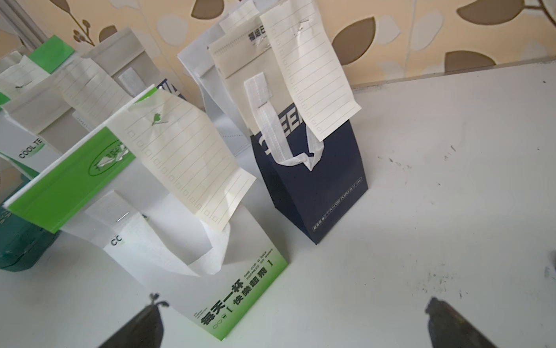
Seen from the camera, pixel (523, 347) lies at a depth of 25.3 centimeters.
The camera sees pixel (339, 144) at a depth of 34.3 centimeters.
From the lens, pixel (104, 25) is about 63.7 centimeters away.
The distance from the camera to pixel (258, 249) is 32.7 centimeters.
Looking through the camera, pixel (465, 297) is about 29.4 centimeters away.
